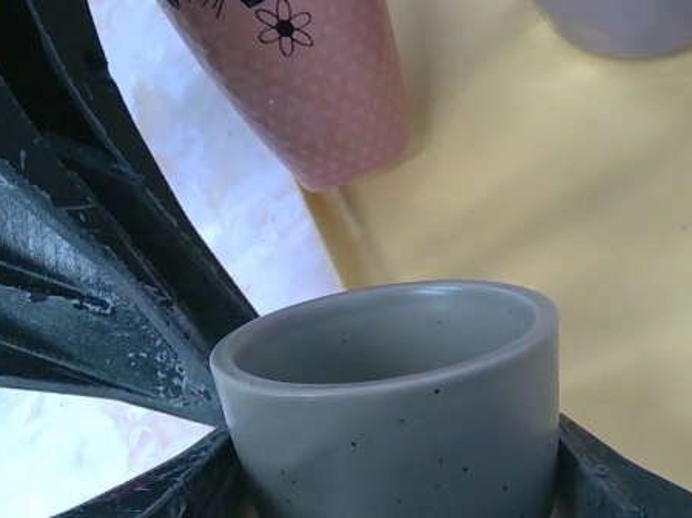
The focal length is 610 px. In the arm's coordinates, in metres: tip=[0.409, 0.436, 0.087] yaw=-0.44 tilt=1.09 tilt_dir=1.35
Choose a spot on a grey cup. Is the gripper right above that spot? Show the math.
Grey cup: pixel (392, 410)
Going straight down, the gripper lands at: (410, 420)
Gap right in the image ≈ 0.023 m, ignoring height (the point only appears left of the landing spot because of the viewpoint)
Gap up in the image ≈ -0.001 m
Image right, in the arm's axes = (cos(yaw), sin(yaw)) = (cos(-0.44), sin(-0.44)) = (0.905, -0.426)
Image up, in the arm's axes = (-sin(yaw), cos(yaw)) = (0.426, 0.905)
Move = gap right × image right + gap up × image up = 0.023 × (0.905, -0.426) + (-0.001) × (0.426, 0.905) = (0.020, -0.011) m
Goal = tip + move = (0.409, 0.436) + (0.020, -0.011) = (0.429, 0.425) m
Length of the move = √(0.020² + (-0.011)²) = 0.023 m
Lined up (within 0.02 m)? 0.023 ≥ 0.02, so no
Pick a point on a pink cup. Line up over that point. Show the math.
Pink cup: pixel (293, 39)
Going straight down, the gripper lands at: (410, 420)
Gap right in the image ≈ -0.034 m
Gap up in the image ≈ 0.108 m
Image right, in the arm's axes = (cos(yaw), sin(yaw)) = (cos(-0.44), sin(-0.44)) = (0.905, -0.426)
Image up, in the arm's axes = (-sin(yaw), cos(yaw)) = (0.426, 0.905)
Move = gap right × image right + gap up × image up = -0.034 × (0.905, -0.426) + 0.108 × (0.426, 0.905) = (0.015, 0.112) m
Goal = tip + move = (0.409, 0.436) + (0.015, 0.112) = (0.424, 0.548) m
Length of the move = √(0.015² + 0.112²) = 0.113 m
Lined up already (within 0.02 m)? 0.113 ≥ 0.02, so no
